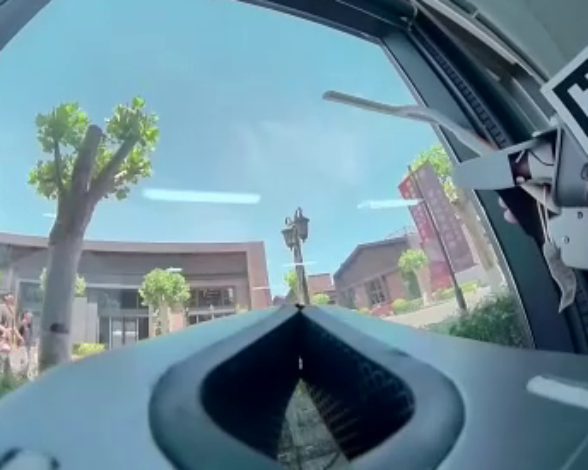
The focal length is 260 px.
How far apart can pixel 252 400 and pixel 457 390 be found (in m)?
0.064

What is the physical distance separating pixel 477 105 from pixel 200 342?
18.92 inches

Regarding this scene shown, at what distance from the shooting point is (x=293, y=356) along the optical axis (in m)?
0.107

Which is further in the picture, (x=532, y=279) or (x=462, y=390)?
(x=532, y=279)

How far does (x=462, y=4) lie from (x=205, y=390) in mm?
1836

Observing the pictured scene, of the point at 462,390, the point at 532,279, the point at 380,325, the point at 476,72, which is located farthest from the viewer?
the point at 476,72

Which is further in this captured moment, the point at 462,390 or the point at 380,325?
the point at 380,325

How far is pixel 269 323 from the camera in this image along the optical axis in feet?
0.315

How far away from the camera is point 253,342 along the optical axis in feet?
0.276

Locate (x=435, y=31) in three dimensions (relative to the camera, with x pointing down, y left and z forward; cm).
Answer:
(-42.2, -30.6, 40.2)

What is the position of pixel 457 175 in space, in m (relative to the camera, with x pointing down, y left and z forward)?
(-0.054, -0.163, 0.228)

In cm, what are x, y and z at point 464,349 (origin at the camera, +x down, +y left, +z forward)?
(3.6, -4.9, 6.9)

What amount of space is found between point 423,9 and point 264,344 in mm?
740

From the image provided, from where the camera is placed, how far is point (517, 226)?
0.299 meters

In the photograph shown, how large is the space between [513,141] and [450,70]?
176 mm

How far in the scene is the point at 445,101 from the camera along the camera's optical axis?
38.1 cm

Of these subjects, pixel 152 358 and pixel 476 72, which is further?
pixel 476 72

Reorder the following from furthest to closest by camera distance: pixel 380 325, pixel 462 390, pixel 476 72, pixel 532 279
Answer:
pixel 476 72 > pixel 532 279 > pixel 380 325 > pixel 462 390

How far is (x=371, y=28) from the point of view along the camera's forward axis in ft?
1.490

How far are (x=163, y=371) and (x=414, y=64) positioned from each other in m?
0.598

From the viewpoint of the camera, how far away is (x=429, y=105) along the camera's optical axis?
1.354 feet

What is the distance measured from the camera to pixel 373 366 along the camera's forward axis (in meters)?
0.071

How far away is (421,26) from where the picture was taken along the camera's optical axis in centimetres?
42.1
